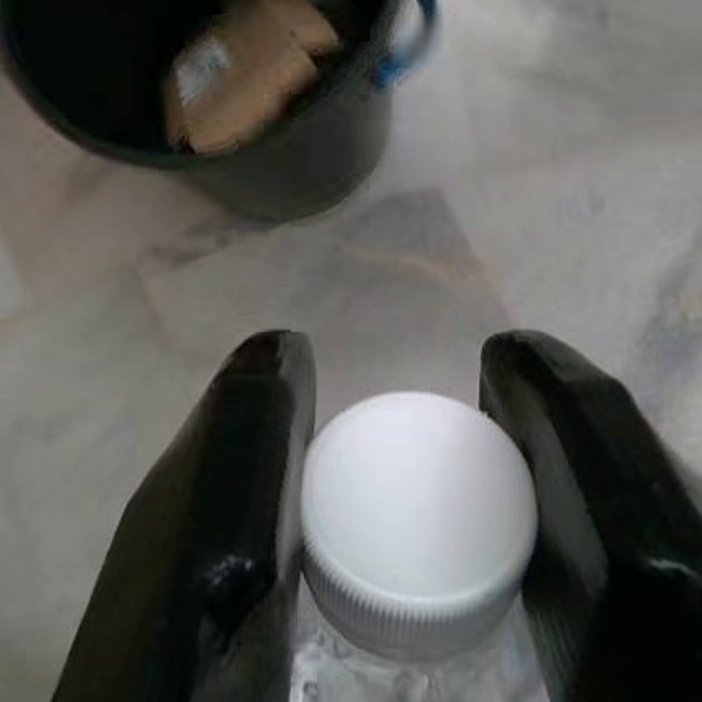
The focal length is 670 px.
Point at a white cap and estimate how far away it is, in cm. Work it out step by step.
Pixel: (420, 512)
Opposite edges: (419, 392), (419, 664)
Size in the image = 664 - 392 = 272 px
Actual size ≈ 3.1 cm
Depth = focal length · actual size / size in the image = 670 · 3.1 / 272 = 7.6 cm
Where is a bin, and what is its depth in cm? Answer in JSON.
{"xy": [194, 60], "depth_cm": 62.3}
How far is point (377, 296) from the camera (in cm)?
68.6
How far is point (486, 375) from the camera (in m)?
0.098
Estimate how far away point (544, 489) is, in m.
0.071
